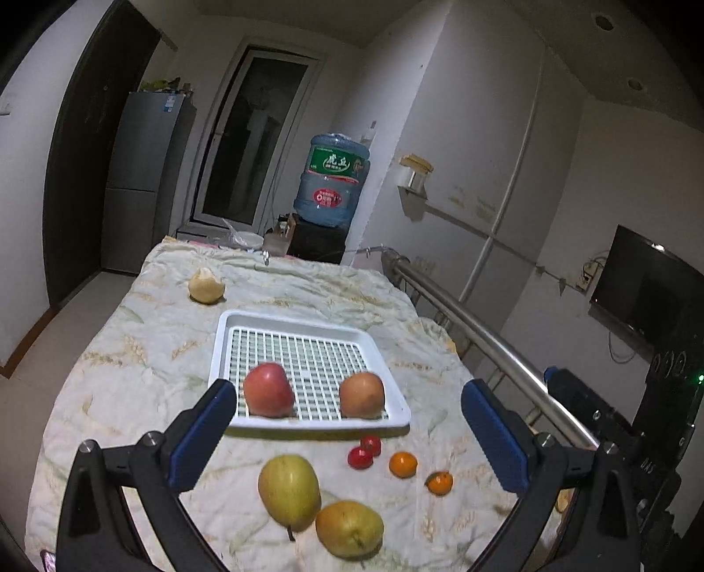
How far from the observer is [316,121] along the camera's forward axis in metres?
2.07

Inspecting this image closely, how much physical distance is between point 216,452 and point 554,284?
5.818 feet

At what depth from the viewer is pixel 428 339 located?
0.71 metres

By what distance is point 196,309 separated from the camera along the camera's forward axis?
50.3 cm

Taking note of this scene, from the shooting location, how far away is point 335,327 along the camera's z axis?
572 millimetres

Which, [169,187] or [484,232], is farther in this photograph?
[169,187]

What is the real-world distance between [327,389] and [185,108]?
2.14 meters

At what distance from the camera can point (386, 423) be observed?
380mm

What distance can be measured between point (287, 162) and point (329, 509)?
2.55m

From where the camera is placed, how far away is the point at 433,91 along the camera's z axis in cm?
79.3

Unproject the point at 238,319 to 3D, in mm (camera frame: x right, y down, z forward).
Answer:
(-209, 33, 490)

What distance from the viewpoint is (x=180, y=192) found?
77.93 inches

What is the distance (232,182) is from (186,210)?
55.5cm

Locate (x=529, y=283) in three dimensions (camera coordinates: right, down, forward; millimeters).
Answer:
(1183, -127, 1467)

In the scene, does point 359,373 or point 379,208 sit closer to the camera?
point 359,373

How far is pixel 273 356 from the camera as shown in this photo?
0.46 meters

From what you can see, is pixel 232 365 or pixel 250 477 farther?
pixel 232 365

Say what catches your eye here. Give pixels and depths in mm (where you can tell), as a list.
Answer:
- water jug (332,181)
- orange-toned apple (362,395): 369 mm
- TV (651,291)
- fridge (145,181): 1388 mm
- white slatted tray (308,324): 547 mm
- peeled pale fruit (206,286): 517 mm
